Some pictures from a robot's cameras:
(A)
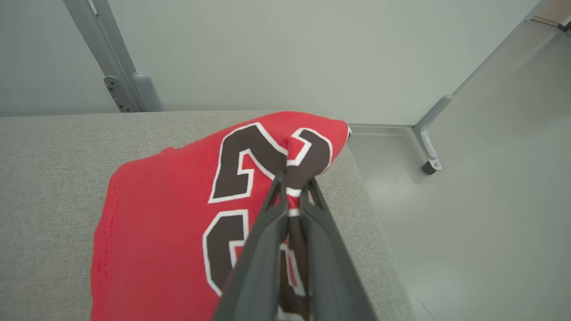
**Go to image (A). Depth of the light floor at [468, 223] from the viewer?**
about 0.720 m

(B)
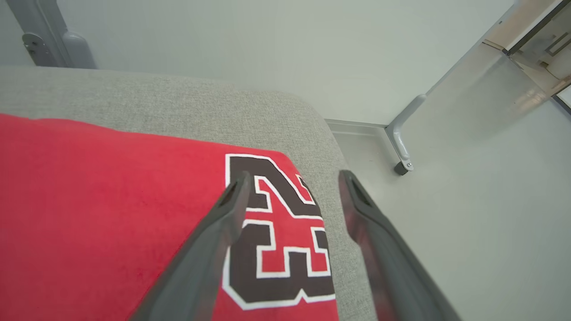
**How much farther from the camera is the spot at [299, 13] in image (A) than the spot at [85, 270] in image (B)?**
0.407 m

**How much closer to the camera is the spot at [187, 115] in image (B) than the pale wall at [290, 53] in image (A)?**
0.341 m

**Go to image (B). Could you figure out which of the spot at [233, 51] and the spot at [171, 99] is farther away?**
the spot at [233, 51]

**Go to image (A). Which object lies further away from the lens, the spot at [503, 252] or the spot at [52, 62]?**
the spot at [503, 252]

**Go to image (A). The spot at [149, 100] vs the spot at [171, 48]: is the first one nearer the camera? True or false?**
false

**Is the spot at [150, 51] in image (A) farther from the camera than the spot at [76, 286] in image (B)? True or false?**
true

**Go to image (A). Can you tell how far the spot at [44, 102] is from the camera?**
about 0.543 m

